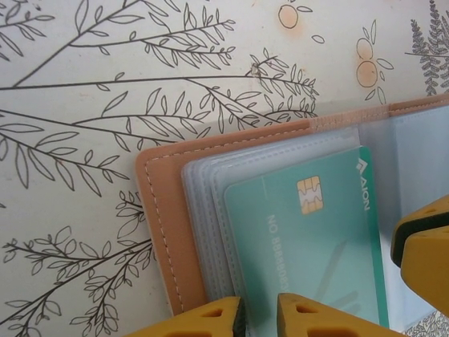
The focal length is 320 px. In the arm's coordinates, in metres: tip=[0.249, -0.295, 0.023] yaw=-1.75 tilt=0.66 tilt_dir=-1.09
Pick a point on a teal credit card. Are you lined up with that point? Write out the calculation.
Teal credit card: pixel (303, 220)
Going straight down, the gripper lands at: (257, 308)
Error right in the image ~ 0.017 m
Error up in the image ~ 0.025 m
Image right, in the arm's axes = (cos(yaw), sin(yaw)) = (cos(-1.75), sin(-1.75)) = (-0.178, -0.984)
Image up, in the arm's axes = (-sin(yaw), cos(yaw)) = (0.984, -0.178)
Move = error right * image right + error up * image up = 0.017 * (-0.178, -0.984) + 0.025 * (0.984, -0.178) = (0.022, -0.021) m
New position = tip + move = (0.249, -0.295) + (0.022, -0.021) = (0.271, -0.316) m
Distance to move = sqrt(0.022**2 + (-0.021)**2) = 0.030 m
Lined up (within 0.02 m)? 0.030 >= 0.02, so no
